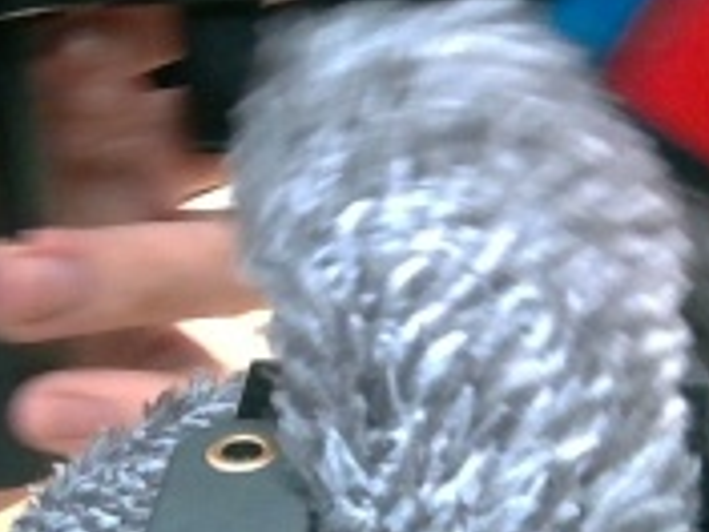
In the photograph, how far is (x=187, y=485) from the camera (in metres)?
0.072

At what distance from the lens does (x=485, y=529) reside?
6.4 cm

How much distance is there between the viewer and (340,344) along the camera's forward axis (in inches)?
2.67

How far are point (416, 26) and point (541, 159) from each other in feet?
0.065

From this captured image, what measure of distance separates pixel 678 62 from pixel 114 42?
107 mm

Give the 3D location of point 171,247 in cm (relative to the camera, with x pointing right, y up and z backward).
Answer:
(-2.9, 0.3, -14.0)

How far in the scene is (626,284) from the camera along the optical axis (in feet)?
0.219

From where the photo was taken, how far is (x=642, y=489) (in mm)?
66

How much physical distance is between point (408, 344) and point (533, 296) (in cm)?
1.0

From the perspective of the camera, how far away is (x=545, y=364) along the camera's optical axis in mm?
65

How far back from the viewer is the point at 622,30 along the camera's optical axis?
0.220 feet

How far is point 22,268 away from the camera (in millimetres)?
127

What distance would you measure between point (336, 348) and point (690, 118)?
1.29 inches

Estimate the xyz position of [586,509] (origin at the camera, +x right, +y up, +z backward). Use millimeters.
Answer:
(17, -18, -65)

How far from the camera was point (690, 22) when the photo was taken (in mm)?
65

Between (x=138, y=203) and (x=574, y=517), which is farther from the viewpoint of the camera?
(x=138, y=203)

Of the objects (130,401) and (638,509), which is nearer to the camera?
(638,509)

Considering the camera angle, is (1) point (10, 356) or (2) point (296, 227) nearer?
(2) point (296, 227)

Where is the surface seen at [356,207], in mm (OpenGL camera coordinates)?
(0, 5, -68)
